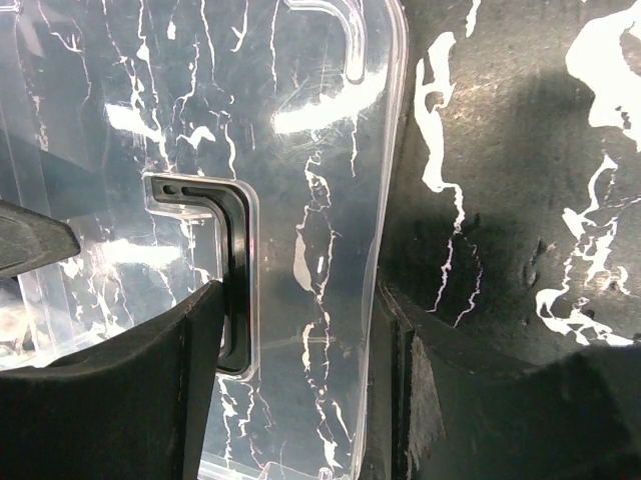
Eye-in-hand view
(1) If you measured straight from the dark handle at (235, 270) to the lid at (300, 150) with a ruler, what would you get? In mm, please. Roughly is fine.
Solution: 70
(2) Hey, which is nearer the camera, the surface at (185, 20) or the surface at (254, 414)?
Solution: surface at (185, 20)
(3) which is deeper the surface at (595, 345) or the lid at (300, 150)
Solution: lid at (300, 150)
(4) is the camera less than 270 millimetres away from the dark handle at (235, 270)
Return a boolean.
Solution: true
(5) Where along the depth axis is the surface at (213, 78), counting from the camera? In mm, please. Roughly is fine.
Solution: 174
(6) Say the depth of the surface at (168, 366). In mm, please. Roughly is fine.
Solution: 82
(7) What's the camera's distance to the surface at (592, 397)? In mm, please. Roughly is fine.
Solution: 38
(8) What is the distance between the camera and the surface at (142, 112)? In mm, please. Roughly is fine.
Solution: 198
